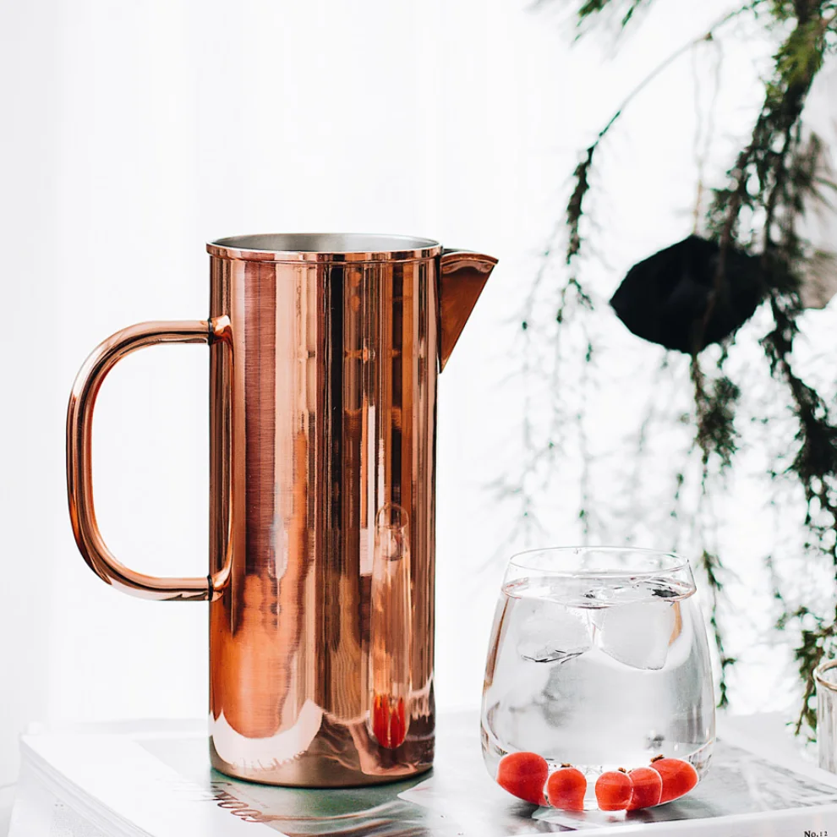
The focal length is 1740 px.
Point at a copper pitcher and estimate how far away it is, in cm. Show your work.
Location: (312, 497)
Opposite edges: (303, 785), (316, 235)
Apparent size = √((316 - 303)² + (785 - 235)²) = 550 px
True size ≈ 23.9 cm
Depth = focal length × true size / apparent size = 1740 × 23.9 / 550 = 75.6 cm
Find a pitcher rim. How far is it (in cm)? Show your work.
Location: (323, 248)
Opposite edges: (206, 246), (441, 248)
Apparent size = √((441 - 206)² + (248 - 246)²) = 235 px
True size ≈ 10.8 cm
Depth = focal length × true size / apparent size = 1740 × 10.8 / 235 = 80.0 cm
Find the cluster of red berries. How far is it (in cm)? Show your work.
Location: (607, 786)
Opposite edges: (497, 779), (695, 785)
Apparent size = √((695 - 497)² + (785 - 779)²) = 198 px
True size ≈ 8.2 cm
Depth = focal length × true size / apparent size = 1740 × 8.2 / 198 = 72.1 cm
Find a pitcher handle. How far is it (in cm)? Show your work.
Location: (84, 468)
Opposite edges: (123, 590), (130, 326)
Apparent size = √((130 - 123)² + (590 - 326)²) = 264 px
True size ≈ 11.5 cm
Depth = focal length × true size / apparent size = 1740 × 11.5 / 264 = 75.8 cm
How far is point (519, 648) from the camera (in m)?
0.72
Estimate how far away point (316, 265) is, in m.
0.73
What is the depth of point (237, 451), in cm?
75.9
